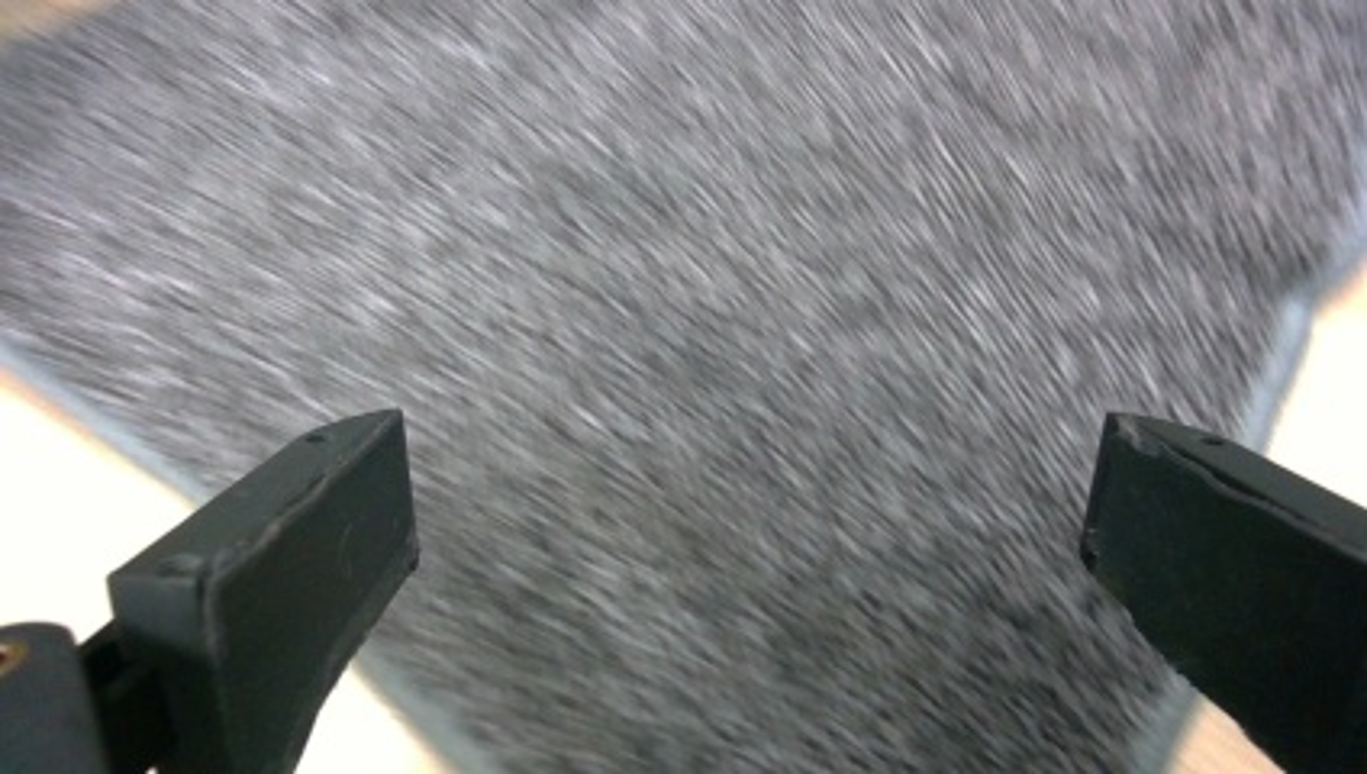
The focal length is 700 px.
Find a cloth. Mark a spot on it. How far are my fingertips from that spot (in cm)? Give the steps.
Where the fingertips would meet: at (737, 427), depth ≈ 11.2 cm
Cloth: at (727, 324), depth ≈ 13.9 cm
Ahead = object depth − fingertip depth = 13.9 − 11.2 = 2.7 cm
Right of the fingertips ≈ 0.0 cm
Down from the fingertips ≈ -1.9 cm
Distance = √(ahead² + right² + down²) = √(2.7² + 0.0² + (-1.9)²) = 3.3 cm
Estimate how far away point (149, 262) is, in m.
0.15
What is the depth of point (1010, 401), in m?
0.13
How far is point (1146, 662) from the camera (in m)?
0.11
